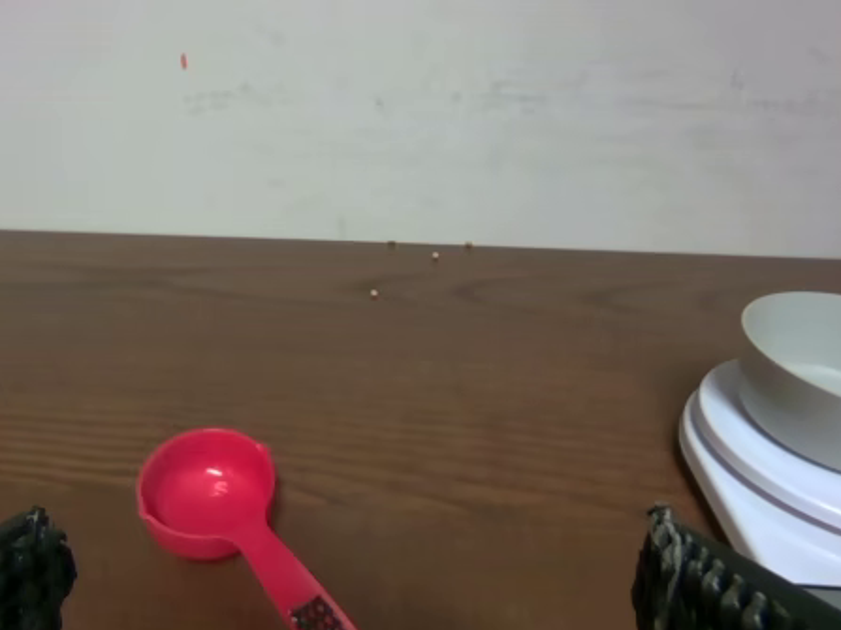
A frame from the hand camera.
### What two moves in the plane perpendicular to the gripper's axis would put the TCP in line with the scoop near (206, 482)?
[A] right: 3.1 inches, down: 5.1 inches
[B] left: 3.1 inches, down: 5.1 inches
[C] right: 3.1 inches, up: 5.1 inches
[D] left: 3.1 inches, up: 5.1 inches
B

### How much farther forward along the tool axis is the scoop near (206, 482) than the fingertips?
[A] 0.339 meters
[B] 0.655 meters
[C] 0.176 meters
C

